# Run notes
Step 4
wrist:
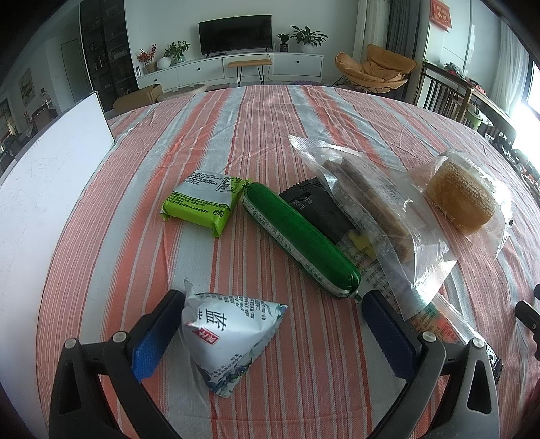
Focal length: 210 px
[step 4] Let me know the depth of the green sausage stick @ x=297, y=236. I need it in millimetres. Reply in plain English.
Close to 118 millimetres.
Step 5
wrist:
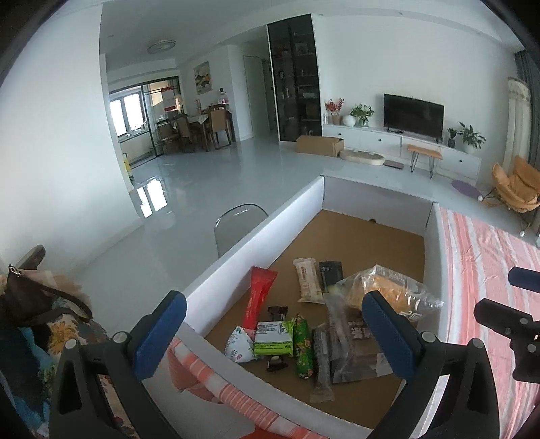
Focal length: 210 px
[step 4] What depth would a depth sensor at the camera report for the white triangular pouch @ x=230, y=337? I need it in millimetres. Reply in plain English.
I'd say 76 millimetres.
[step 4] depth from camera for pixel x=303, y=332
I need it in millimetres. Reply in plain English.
It's about 104 millimetres away.
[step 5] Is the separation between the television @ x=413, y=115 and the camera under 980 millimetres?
No
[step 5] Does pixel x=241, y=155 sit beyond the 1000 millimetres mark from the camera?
Yes
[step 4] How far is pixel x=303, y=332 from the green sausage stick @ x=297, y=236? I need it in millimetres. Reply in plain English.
approx 54 millimetres
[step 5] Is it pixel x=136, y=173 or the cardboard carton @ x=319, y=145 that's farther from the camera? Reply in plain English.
Pixel x=136, y=173 is farther.
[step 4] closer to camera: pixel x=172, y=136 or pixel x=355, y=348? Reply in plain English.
Pixel x=355, y=348 is closest.
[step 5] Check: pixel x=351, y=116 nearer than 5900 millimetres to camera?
Yes
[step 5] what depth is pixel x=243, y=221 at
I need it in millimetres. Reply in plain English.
Around 781 millimetres.
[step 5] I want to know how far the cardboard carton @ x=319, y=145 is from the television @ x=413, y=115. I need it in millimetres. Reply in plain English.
I'd say 1467 millimetres.
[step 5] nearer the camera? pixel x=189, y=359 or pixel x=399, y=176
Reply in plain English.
Looks like pixel x=189, y=359.
